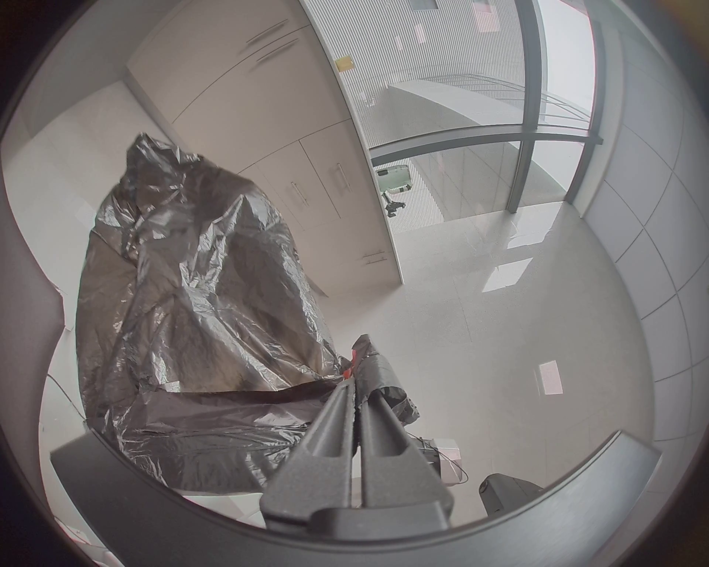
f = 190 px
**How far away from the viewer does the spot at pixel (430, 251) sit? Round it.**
It's roughly 164 centimetres from the lens.

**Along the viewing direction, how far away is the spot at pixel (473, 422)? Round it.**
The depth is 91 centimetres.

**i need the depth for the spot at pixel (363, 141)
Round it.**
Maybe 64 centimetres.

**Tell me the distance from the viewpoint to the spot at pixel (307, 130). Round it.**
I'd estimate 59 centimetres.

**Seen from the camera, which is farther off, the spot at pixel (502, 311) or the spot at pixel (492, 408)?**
That would be the spot at pixel (502, 311).

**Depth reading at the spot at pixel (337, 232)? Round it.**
I'd estimate 107 centimetres.

